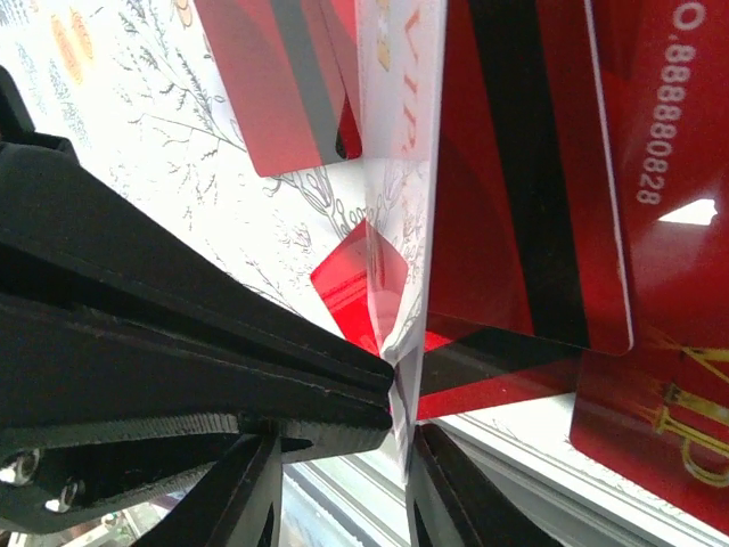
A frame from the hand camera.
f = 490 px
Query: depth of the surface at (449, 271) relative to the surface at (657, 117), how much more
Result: approx. 0.036 meters
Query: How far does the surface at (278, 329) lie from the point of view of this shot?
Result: approx. 0.088 meters
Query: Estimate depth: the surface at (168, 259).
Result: approx. 0.083 meters
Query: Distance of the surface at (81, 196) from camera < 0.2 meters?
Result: yes
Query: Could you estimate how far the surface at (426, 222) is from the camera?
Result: approx. 0.083 meters
